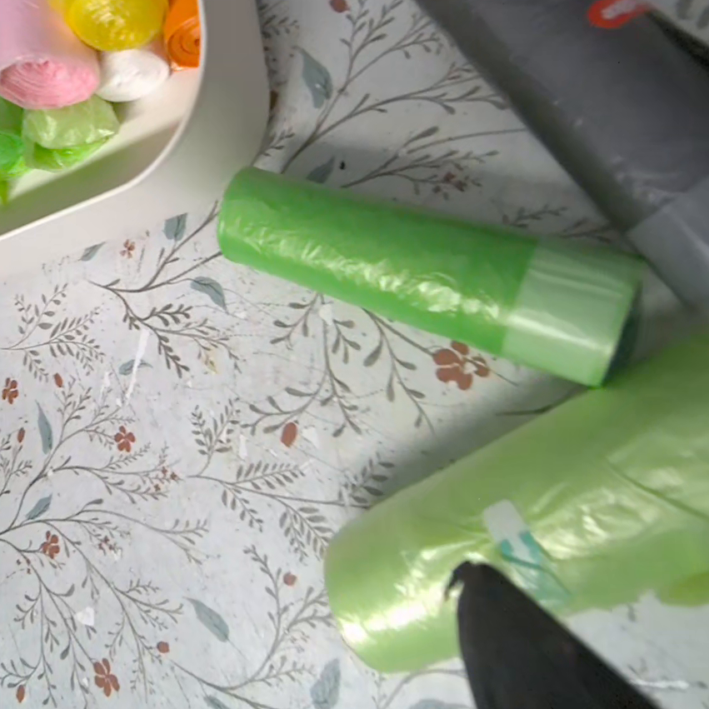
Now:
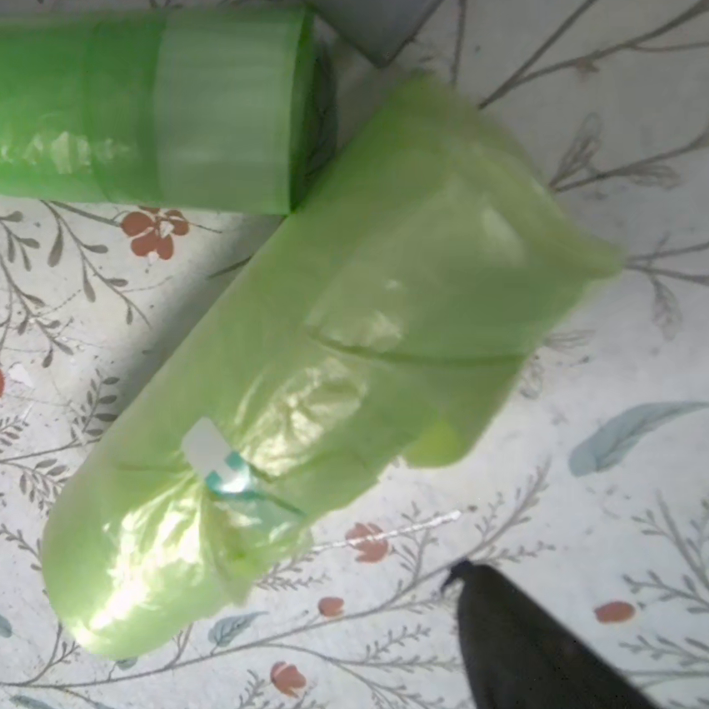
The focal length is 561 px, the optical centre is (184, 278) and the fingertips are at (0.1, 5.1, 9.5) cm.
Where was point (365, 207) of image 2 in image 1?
[670, 397]
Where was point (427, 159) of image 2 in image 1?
out of view
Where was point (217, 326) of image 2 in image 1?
[519, 443]
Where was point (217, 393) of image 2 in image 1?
[517, 487]
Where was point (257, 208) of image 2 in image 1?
[573, 376]
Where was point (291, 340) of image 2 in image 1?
[593, 466]
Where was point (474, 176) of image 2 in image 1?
out of view
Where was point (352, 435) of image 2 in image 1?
[629, 550]
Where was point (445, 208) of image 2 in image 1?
out of view
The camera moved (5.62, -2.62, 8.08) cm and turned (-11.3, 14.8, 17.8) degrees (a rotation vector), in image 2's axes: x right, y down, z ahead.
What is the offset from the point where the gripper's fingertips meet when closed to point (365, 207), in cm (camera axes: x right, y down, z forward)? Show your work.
Match in image 1: (670, 397)
Lens distortion: small
Corrected for the turn = (670, 397) rotated by (11.3, -14.8, -17.8) degrees = (456, 167)
Shift in x = 456 - 365 = 91 px
Pixels from centre = 456 - 184 = 272 px
Depth = (focal length * move right - pixels from centre * move ahead) / shift = (561 * 5.62 - 272 * 8.08) / 91 = (3152.82 - 2197.76) / 91 = 955.06 / 91 = 10.5 cm
Right of the camera = (x - centre x) * depth / focal length = (365 - 184) * 10.5 / 561 = 3.4 cm
Down from the camera = (y - centre y) * depth / focal length = (207 - 278) * 10.5 / 561 = -1.3 cm
From the fingertips = (right, down, depth) - fingertips = (3.4, -1.3, 10.5) - (0.1, 5.1, 9.5) = (3.3, -6.4, 1.0) cm
Between the fingers? no
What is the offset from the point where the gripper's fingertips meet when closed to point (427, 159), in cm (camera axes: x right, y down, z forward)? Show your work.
Match in image 1: out of view, so can't triangulate
Estimated depth: about 9.8 cm
Right of the camera: about 4.3 cm
Down from the camera: about -1.9 cm
From the fingertips = (right, down, depth) - fingertips = (4.3, -1.9, 9.8) - (0.1, 5.1, 9.5) = (4.2, -7.0, 0.3) cm
Between the fingers? no
